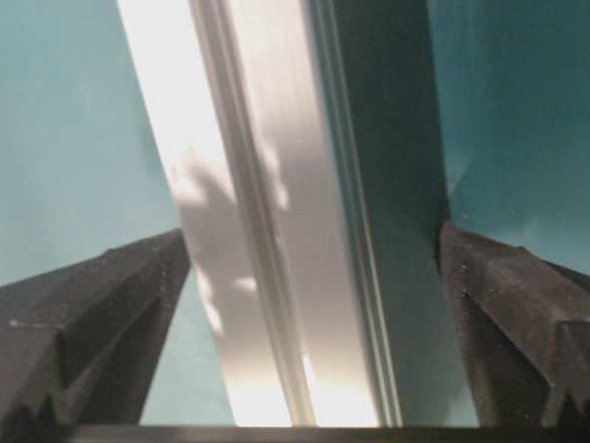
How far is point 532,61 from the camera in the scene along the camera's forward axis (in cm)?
14.9

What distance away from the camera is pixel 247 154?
10.5cm

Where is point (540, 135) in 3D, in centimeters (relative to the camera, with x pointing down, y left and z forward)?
(-2.1, -5.9, 15.6)

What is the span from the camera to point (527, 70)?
0.150 meters

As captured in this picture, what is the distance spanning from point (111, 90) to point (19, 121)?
28 millimetres

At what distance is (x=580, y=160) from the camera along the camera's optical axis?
157mm

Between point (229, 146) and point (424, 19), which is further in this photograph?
point (424, 19)

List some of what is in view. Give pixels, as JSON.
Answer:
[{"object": "bar", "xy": [277, 232]}]

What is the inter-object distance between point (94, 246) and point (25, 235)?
20 millimetres

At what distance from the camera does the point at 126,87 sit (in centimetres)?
16.1

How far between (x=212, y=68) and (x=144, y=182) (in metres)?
0.077

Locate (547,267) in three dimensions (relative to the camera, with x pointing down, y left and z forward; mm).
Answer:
(8, -45, 115)

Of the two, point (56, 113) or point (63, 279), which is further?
point (56, 113)

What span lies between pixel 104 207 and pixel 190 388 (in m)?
0.062

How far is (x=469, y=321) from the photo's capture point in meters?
0.136

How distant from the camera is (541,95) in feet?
0.499

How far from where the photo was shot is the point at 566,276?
11.0cm

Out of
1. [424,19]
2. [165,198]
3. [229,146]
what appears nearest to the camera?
[229,146]
